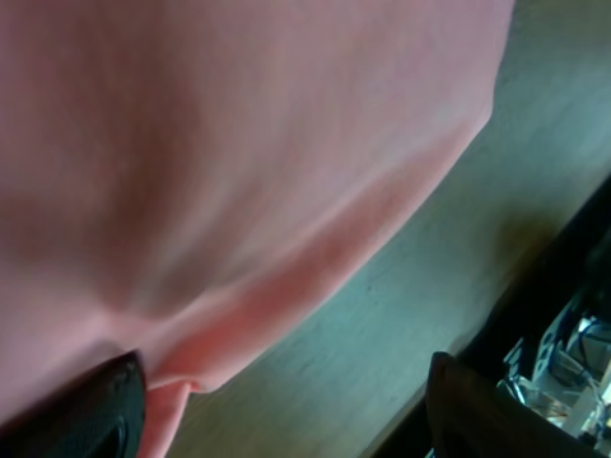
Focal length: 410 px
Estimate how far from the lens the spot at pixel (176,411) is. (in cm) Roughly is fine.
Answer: Around 11 cm
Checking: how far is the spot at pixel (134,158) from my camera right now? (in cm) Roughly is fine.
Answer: Around 8 cm
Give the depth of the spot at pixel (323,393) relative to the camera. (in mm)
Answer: Around 175 mm
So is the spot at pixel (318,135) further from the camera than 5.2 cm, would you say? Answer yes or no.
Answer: Yes
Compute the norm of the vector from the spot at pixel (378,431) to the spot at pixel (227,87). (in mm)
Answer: Around 210 mm
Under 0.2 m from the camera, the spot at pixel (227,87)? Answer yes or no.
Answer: Yes
